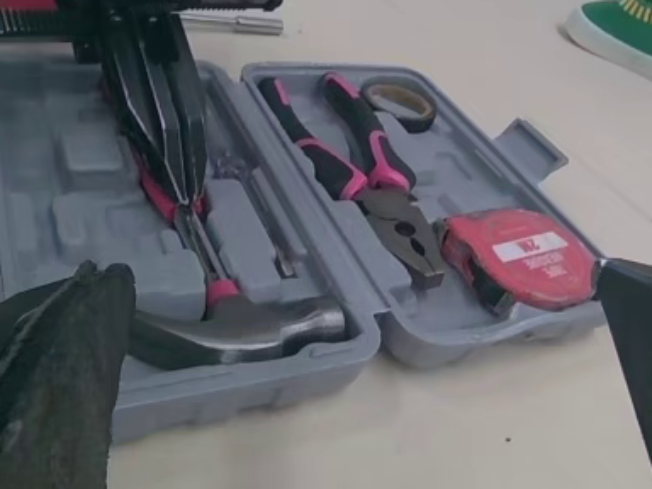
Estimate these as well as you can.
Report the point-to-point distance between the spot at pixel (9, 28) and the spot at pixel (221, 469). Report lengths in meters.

0.187 metres

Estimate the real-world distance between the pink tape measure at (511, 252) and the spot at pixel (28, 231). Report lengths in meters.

0.188 metres

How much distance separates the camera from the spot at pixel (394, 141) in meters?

0.339 metres

